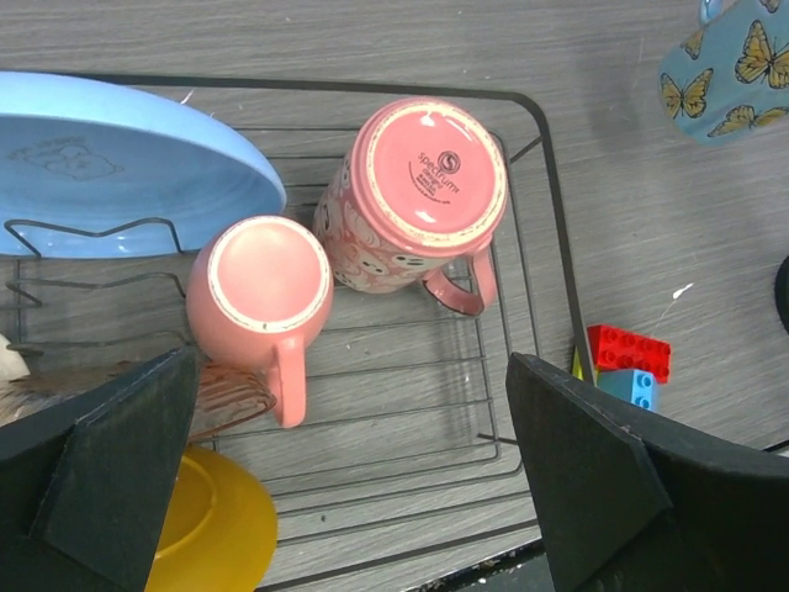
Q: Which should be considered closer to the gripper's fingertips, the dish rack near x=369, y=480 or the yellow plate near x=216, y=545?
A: the yellow plate
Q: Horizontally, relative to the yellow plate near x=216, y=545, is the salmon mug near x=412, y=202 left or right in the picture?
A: right
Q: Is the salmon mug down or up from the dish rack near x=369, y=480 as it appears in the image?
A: up
